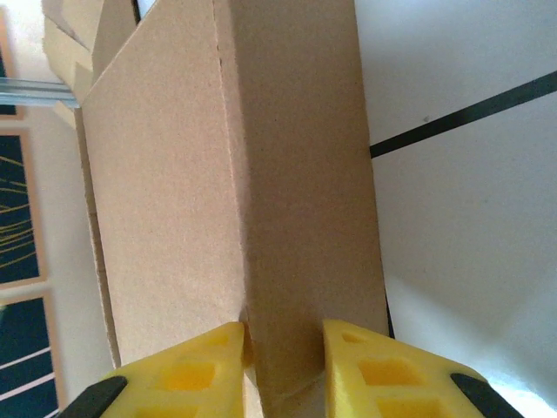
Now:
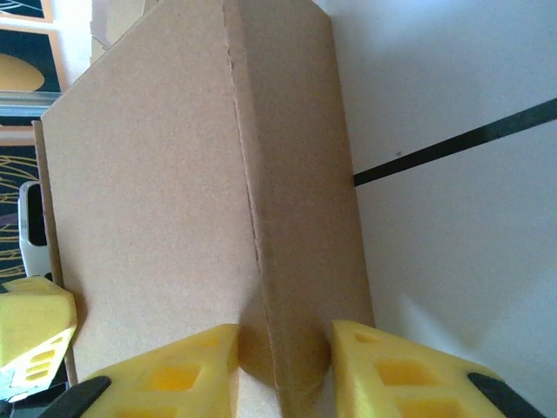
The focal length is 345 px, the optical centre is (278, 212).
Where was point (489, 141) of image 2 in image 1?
[545, 95]
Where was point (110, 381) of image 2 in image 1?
on the gripper
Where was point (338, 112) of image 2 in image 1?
[355, 76]
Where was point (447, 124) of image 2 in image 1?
[491, 81]
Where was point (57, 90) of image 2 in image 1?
[2, 74]
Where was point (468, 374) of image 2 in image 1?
on the gripper
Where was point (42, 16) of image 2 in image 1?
out of view
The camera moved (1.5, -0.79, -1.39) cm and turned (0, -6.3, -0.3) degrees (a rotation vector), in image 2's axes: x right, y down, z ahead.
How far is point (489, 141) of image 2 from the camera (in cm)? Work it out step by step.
Match in image 1: (545, 95)
Lens distortion: small
Corrected for the turn = (545, 95) rotated by (0, 6.3, 0.3) degrees = (612, 85)
Parallax in x = 612 - 489 = 123 px
Pixels from centre = 612 - 278 = 334 px
Depth = (focal length * move right - pixels from centre * move ahead) / parallax = (345 * 1.5 - 334 * (-1.39)) / 123 = (517.5 - (-464.26)) / 123 = 981.76 / 123 = 8.0 cm
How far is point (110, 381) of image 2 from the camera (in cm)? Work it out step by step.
Match in image 1: it moves with the camera, so can't triangulate
Depth: about 6.3 cm
